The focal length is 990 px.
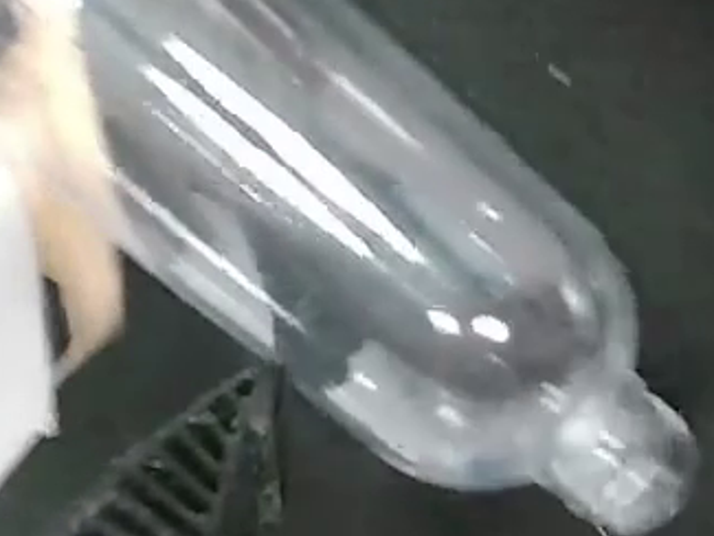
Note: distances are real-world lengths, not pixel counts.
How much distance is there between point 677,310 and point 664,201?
0.018 m

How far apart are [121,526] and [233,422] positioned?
2.0 centimetres

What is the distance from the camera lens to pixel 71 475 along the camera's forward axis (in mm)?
185

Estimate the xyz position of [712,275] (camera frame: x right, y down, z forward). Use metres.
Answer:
(0.053, 0.001, 0.147)

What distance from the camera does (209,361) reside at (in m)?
0.169

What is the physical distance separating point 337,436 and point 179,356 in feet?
0.099

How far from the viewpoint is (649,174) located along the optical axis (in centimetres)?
14.2

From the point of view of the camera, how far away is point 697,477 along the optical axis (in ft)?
0.537

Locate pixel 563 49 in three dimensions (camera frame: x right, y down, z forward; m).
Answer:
(0.028, -0.030, 0.136)

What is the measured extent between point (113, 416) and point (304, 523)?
0.039 metres

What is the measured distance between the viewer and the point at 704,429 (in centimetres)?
15.9

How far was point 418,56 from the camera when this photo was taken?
5.52 inches

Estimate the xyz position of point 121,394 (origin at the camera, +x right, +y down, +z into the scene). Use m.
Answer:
(-0.041, 0.022, 0.175)

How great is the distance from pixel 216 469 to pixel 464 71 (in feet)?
0.217

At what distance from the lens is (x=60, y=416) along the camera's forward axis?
0.586ft

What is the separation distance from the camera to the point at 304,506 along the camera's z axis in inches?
7.09

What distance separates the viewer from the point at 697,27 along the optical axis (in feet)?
0.434

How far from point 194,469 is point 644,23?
8.2cm
